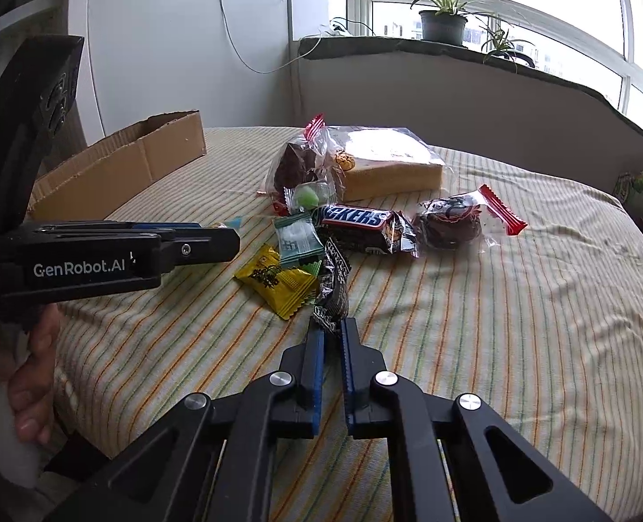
Q: Tell me how far into the scene the spot at pixel (362, 304) sits, measured from the camera. (Unit: millimetres)
A: ~138 millimeters.
Q: how far is it the spot at pixel (131, 305) to the spot at pixel (325, 237)
(Unit: millimetres)
A: ~129 millimeters.
Q: Depth of the spot at pixel (539, 401) from the viewer, in millimetres?
A: ~84 millimeters.
Q: In three-dimensional space, how far apart are the spot at pixel (432, 411) and the spot at pixel (319, 246), in millimetres?
A: ~101 millimeters.
Q: Please report the distance between the lens and the spot at pixel (325, 237). (Unit: millimetres)
A: ~163 millimeters.
Q: Has the spot at pixel (375, 159) got more than 490 millimeters of space between it and the camera?
A: No.
Q: Where along the depth axis is the spot at pixel (131, 305), counting from the camera, in millimetres?
A: ~137 millimeters.
